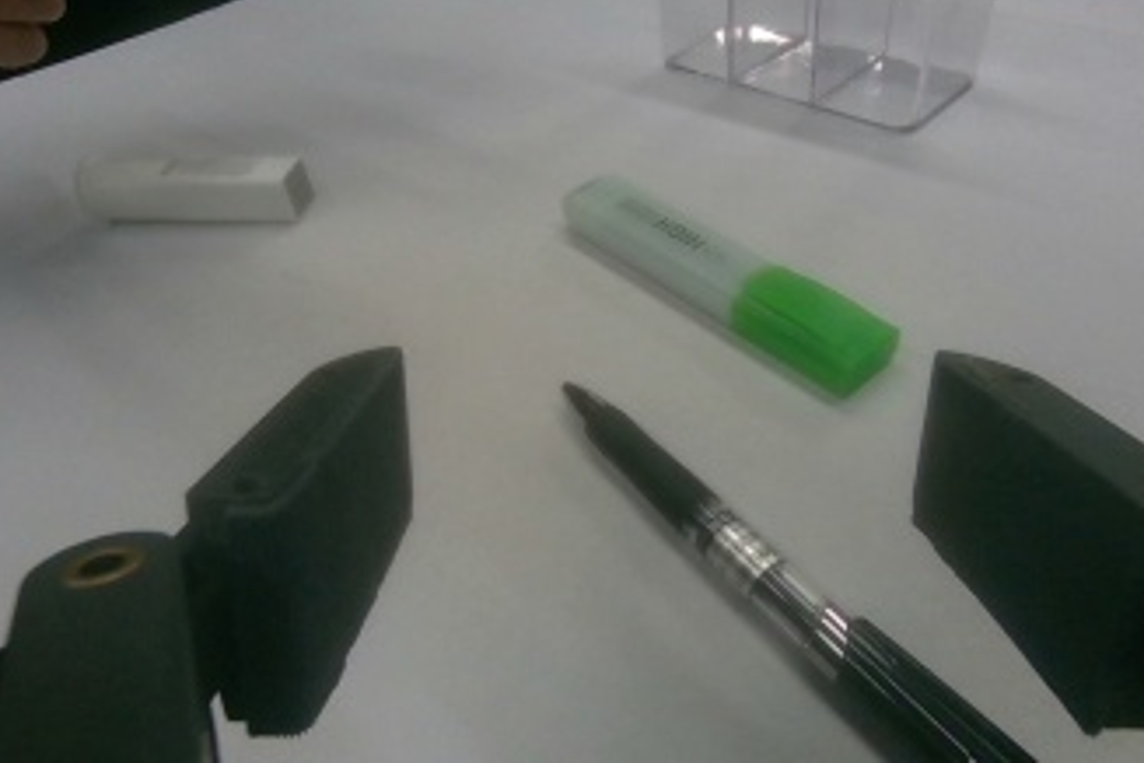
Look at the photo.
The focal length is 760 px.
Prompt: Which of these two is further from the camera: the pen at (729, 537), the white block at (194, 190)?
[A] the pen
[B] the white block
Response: [B]

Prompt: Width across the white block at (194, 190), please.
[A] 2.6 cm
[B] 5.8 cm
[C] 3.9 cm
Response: [A]

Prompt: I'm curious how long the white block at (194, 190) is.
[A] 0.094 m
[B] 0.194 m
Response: [A]

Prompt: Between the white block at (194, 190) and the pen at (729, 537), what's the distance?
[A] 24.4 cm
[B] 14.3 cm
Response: [A]

